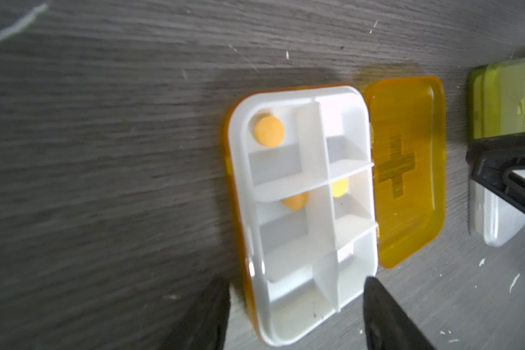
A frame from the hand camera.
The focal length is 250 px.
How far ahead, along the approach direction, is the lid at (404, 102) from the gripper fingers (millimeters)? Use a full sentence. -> Moving straight along its axis, the tool tip reaches the level of the lid at (404, 102) after 76 mm.
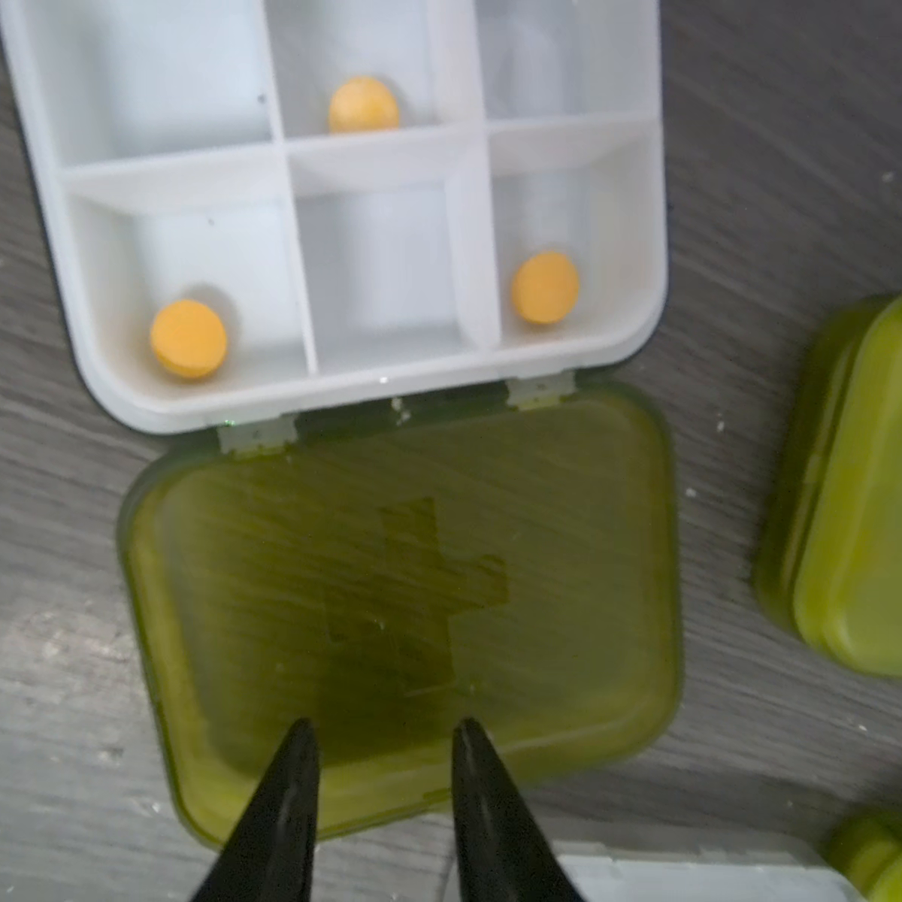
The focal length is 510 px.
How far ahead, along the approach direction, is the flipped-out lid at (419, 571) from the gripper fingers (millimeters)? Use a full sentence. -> Moving straight along its axis, the tool tip reaches the level of the flipped-out lid at (419, 571) after 16 mm.
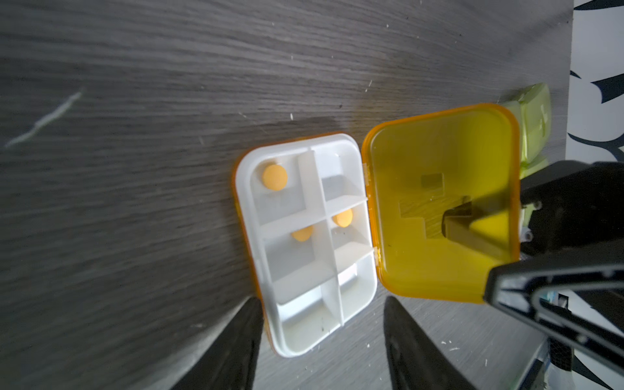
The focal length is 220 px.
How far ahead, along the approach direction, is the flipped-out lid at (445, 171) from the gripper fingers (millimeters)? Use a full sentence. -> Moving straight along its axis, the tool tip reaches the level of the flipped-out lid at (445, 171) after 35 mm.
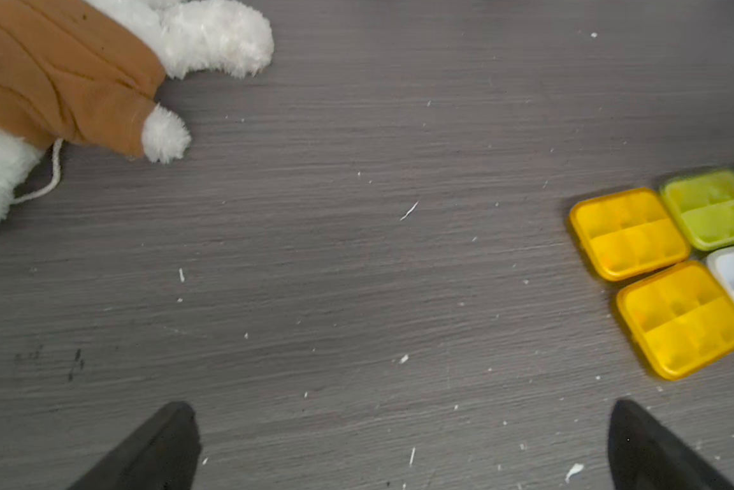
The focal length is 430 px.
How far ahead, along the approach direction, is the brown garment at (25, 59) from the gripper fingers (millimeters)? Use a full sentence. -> Moving straight along its axis, the tool tip reaches the level of the brown garment at (25, 59) after 240 mm.
